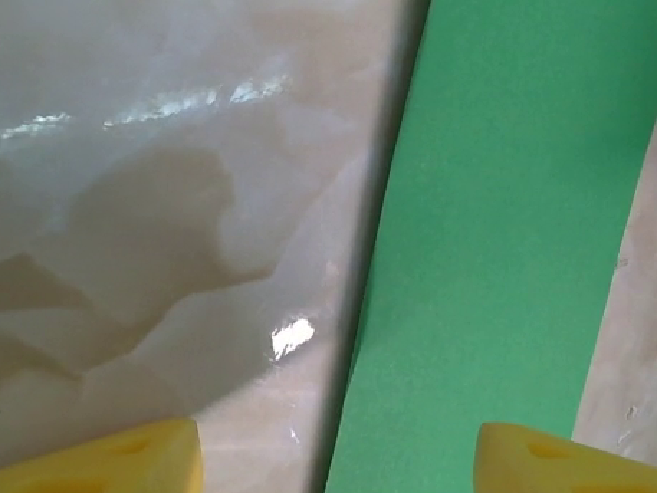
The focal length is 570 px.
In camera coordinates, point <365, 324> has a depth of 4.6 inches.
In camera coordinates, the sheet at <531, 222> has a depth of 5.8 inches.
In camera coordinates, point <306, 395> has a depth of 4.3 inches.
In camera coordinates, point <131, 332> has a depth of 3.3 inches.
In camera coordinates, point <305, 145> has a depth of 3.9 inches.
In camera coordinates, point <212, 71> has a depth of 3.4 inches.
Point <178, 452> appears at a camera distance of 3.2 inches.
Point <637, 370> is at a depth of 8.5 inches.
